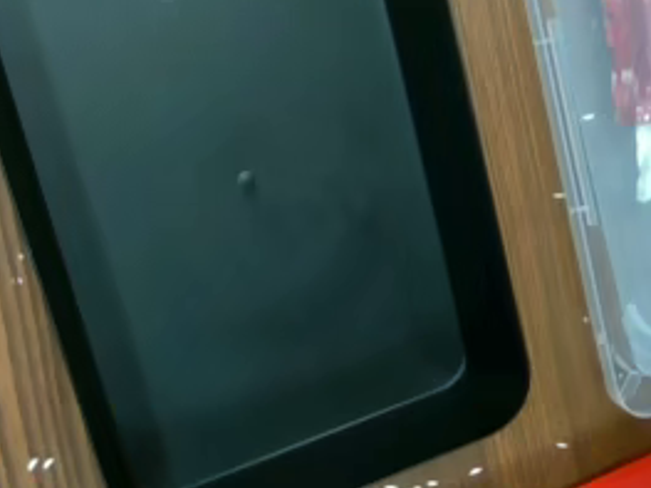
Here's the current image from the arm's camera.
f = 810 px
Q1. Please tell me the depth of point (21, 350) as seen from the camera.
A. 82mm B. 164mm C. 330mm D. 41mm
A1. C

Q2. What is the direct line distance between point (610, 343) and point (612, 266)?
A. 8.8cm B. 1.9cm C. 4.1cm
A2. C

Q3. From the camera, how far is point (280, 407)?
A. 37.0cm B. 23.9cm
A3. A

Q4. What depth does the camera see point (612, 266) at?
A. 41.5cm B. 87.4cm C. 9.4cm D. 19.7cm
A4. A

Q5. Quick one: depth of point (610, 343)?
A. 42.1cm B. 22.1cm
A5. A

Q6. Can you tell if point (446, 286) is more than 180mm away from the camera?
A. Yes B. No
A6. A

